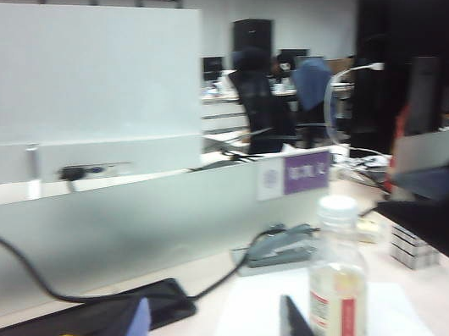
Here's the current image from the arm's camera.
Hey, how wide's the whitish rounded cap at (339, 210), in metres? 0.042 metres
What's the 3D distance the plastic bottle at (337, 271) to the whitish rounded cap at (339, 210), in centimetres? 6.2 centimetres
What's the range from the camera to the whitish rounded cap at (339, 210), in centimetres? 40.1 centimetres
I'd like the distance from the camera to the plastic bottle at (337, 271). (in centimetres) 39.7 centimetres
